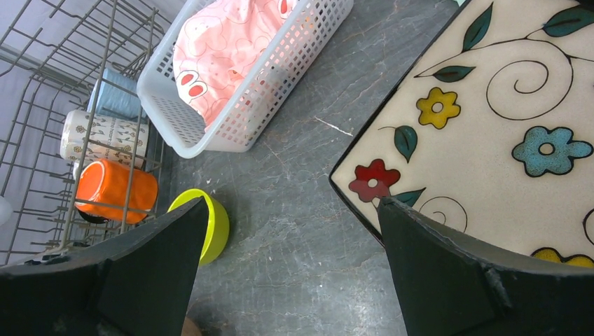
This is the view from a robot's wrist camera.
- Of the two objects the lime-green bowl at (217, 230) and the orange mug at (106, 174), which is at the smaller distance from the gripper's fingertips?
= lime-green bowl
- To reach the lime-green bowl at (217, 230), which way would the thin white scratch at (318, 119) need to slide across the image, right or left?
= left
